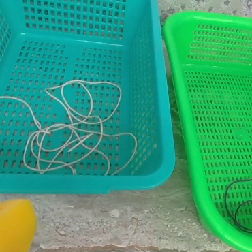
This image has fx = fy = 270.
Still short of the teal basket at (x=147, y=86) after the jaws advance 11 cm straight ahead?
yes
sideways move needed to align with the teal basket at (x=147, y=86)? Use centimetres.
Around 2.6 cm to the left.
